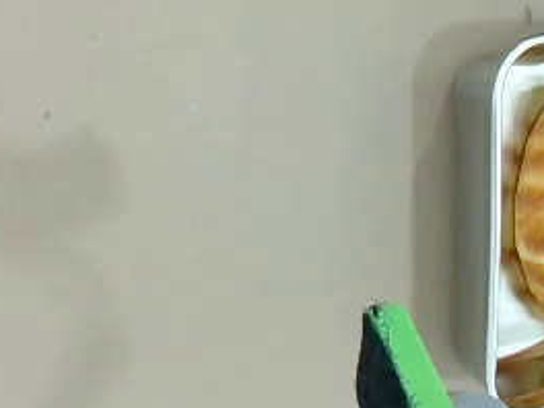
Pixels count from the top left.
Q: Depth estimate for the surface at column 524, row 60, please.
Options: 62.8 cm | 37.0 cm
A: 37.0 cm
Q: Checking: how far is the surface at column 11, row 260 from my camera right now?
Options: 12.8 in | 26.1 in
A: 12.8 in
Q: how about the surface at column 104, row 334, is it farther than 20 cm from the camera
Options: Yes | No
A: Yes
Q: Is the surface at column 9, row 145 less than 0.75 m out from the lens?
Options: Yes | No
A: Yes
